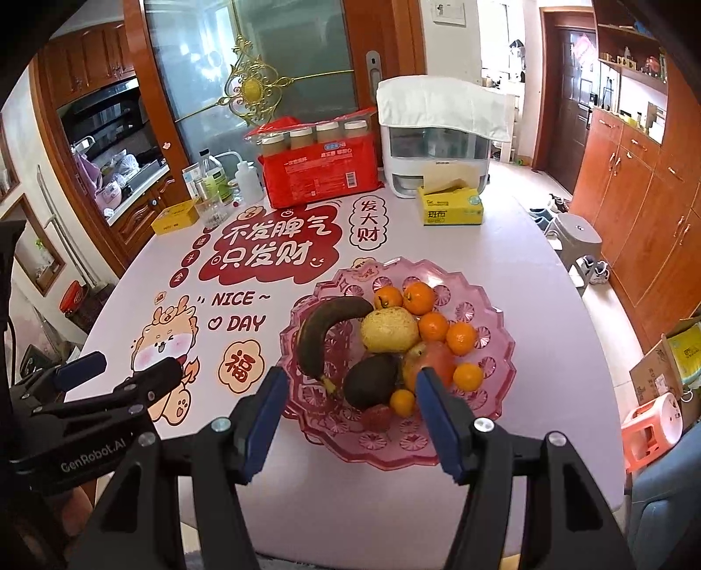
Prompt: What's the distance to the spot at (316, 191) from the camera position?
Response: 62.8 cm

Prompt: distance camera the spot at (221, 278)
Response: 51.3 cm

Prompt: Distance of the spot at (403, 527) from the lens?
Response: 21.3 cm

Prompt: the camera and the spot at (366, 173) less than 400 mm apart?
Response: nope

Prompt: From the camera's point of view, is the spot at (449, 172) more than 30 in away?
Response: nope

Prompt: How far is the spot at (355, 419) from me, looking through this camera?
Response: 28.0 cm

